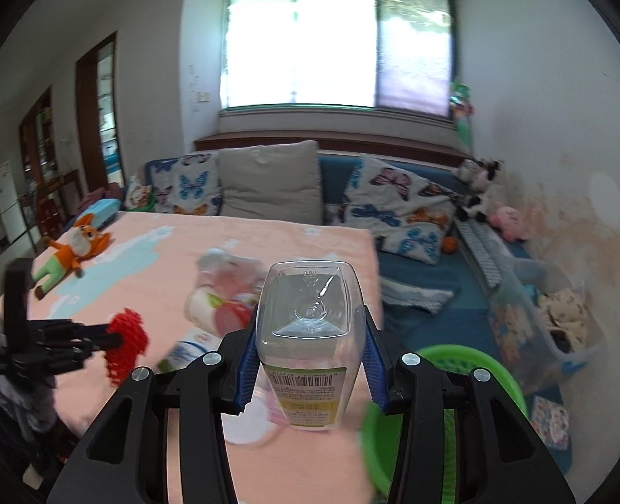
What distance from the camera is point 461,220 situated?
113.1 cm

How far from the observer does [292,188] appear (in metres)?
1.26

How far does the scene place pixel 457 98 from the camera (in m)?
1.04

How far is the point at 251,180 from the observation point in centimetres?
129.1

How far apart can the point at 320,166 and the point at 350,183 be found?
0.629 ft

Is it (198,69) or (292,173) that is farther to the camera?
(198,69)

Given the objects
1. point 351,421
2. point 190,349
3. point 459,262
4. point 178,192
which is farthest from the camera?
point 178,192

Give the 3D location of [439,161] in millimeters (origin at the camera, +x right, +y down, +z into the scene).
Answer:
(860, -599, 1411)

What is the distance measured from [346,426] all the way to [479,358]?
0.794 feet

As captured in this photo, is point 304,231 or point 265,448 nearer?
point 265,448

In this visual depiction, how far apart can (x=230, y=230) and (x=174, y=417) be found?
515mm

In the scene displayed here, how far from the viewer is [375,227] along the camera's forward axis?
1178mm

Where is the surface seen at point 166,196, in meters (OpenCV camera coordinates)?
(-0.918, -0.354, 1.368)

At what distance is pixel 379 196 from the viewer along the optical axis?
1.20 meters

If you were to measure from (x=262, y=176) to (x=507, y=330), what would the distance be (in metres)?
1.30

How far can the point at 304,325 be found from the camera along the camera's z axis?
0.10m

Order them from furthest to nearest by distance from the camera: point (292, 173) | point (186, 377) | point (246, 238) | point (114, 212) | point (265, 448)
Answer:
point (292, 173) → point (114, 212) → point (246, 238) → point (265, 448) → point (186, 377)

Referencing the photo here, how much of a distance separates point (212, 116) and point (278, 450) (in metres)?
2.27

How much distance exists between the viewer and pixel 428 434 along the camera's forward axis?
0.143 feet

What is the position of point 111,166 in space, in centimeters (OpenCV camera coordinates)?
(-251.4, -106.4, 224.5)

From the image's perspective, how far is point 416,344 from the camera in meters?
0.69

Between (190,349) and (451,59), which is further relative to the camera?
(451,59)

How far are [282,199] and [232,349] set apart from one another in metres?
1.24
